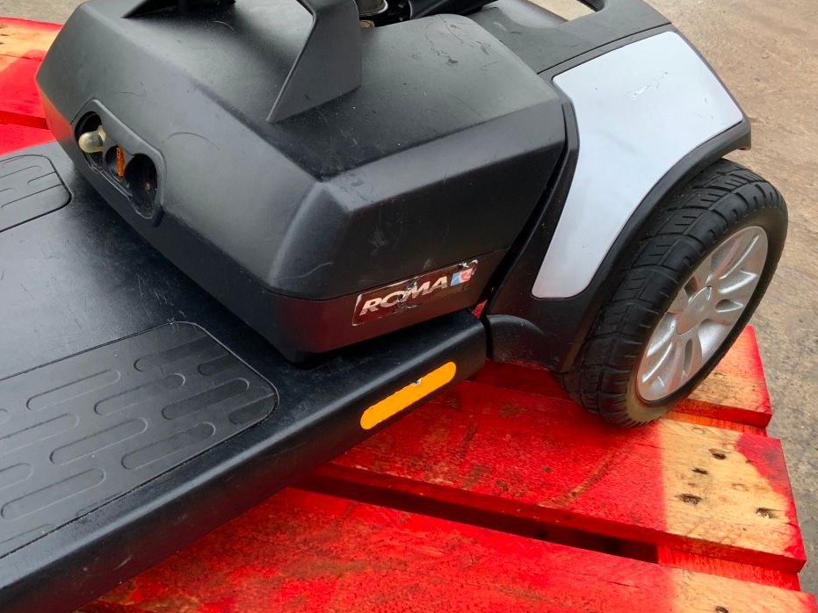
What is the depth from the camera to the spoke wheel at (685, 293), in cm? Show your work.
Edges: (758, 175), (608, 422)
Physical span across the view: about 21.1 cm
Apparent span = sqrt((758 - 608)^2 + (422 - 175)^2) = 289 px
Focal length: about 880 px
Depth = focal length * physical span / apparent span = 880 * 21.1 / 289 = 64.2 cm
